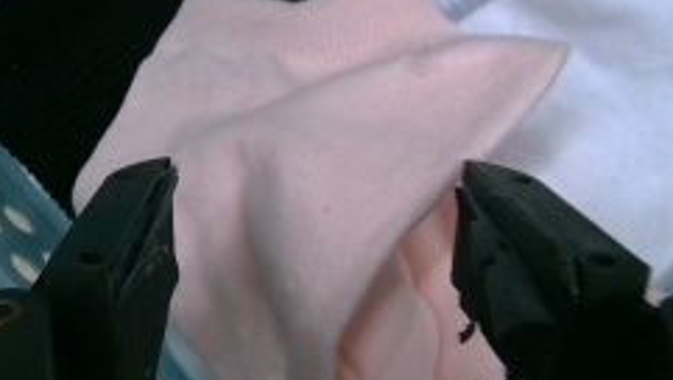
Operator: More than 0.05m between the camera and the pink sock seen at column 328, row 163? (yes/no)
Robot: yes
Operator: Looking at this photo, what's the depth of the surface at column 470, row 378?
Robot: 0.127m
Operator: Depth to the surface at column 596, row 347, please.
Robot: 0.075m
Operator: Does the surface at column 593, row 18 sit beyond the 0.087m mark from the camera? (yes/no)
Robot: yes
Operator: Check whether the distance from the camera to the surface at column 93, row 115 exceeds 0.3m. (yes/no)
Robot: no
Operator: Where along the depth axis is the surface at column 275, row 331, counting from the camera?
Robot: 0.115m
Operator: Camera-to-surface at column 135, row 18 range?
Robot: 0.162m
